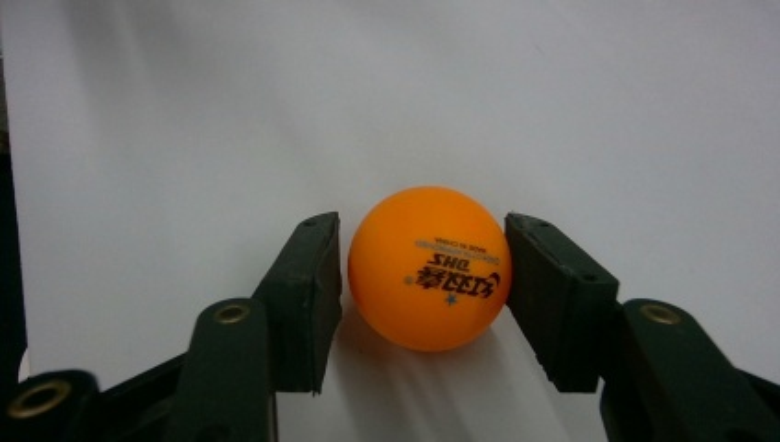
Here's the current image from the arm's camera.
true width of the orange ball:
32 millimeters
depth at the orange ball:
68 millimeters
